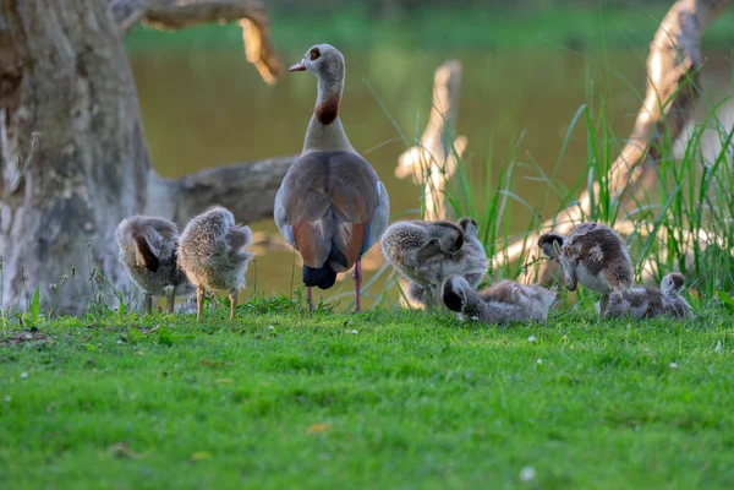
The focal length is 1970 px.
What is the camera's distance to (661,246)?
19.3 m

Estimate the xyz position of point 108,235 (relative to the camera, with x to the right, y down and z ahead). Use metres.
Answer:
(-3.15, -0.11, 23.95)

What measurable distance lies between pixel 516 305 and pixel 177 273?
2609 mm

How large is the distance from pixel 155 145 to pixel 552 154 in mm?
10884

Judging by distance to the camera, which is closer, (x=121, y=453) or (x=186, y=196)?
(x=121, y=453)

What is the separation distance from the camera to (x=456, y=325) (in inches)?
548

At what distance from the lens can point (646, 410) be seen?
32.4 feet

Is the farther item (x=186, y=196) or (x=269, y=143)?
(x=269, y=143)

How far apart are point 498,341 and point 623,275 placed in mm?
1253

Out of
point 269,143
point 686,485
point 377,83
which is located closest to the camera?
point 686,485

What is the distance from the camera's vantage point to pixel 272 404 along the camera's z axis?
9.77 m

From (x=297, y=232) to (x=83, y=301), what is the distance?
8325mm

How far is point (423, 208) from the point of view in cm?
1916

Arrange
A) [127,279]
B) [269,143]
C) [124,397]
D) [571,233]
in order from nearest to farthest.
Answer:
[124,397], [571,233], [127,279], [269,143]

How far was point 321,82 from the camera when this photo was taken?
18062 millimetres

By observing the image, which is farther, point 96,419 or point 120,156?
point 120,156

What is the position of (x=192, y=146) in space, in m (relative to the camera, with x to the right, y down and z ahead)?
(-4.69, -2.65, 53.06)

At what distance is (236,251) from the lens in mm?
13672

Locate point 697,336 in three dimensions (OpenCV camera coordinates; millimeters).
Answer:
(2229, 614, 13273)

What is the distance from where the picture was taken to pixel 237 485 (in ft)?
26.0

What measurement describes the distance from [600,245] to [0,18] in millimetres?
11191

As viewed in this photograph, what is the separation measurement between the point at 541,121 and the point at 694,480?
5105 centimetres

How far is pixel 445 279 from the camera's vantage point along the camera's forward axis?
526 inches
